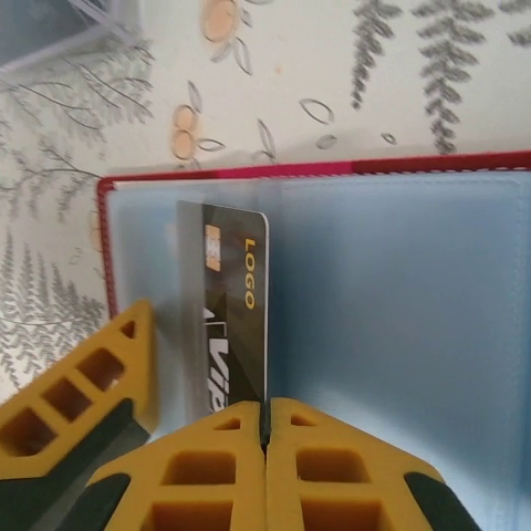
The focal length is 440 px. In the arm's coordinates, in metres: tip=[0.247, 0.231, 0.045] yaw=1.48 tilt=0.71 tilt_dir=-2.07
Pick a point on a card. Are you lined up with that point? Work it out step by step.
Card: at (235, 311)
Spot straight below the gripper: (326, 381)
Error right in the image: about -0.015 m
Error up in the image: about 0.021 m
Image right, in the arm's axes = (cos(yaw), sin(yaw)) = (cos(1.48), sin(1.48)) = (0.091, 0.996)
Image up, in the arm's axes = (-sin(yaw), cos(yaw)) = (-0.996, 0.091)
Move = error right * image right + error up * image up = -0.015 * (0.091, 0.996) + 0.021 * (-0.996, 0.091) = (-0.022, -0.013) m
Target = tip + move = (0.247, 0.231) + (-0.022, -0.013) = (0.225, 0.218) m
Distance to move = sqrt((-0.022)^2 + (-0.013)^2) = 0.026 m
Lined up (within 0.02 m)? 0.026 >= 0.02, so no
